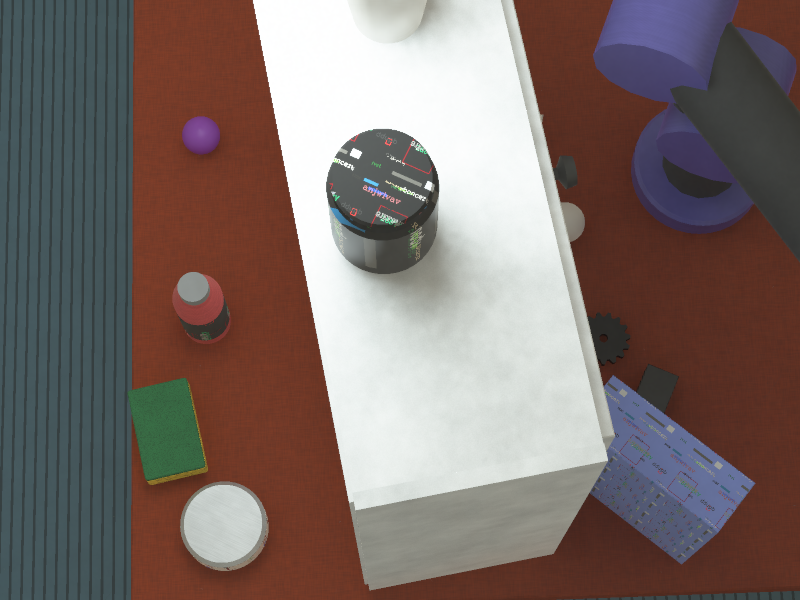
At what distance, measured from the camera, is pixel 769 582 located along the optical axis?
1773 millimetres

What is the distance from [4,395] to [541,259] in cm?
158.3

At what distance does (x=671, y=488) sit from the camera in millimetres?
1578

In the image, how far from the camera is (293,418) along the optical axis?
5.969 ft

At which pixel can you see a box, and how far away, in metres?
(665, 477), 1.581 metres

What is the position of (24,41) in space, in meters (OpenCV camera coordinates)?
(-0.608, -0.418, 2.899)

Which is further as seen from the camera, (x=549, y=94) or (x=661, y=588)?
(x=549, y=94)

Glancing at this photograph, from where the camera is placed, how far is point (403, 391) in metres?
1.311

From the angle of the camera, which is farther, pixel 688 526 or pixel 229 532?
pixel 229 532

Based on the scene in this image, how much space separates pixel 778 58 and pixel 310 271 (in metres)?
0.576

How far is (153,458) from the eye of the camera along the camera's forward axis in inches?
69.98

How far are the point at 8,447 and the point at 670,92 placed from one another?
4.806 feet

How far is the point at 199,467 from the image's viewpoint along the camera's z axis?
1.775 meters

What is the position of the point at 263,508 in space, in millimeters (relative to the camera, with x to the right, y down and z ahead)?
(-134, 205, 1763)

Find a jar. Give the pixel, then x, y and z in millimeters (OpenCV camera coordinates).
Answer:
(383,201), at (-11, -68, 1236)

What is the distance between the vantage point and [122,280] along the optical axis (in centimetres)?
279.0

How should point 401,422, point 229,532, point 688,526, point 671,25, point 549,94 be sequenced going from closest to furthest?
point 401,422 → point 671,25 → point 688,526 → point 229,532 → point 549,94

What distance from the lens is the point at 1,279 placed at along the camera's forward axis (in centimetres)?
279.1

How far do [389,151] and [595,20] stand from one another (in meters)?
0.751
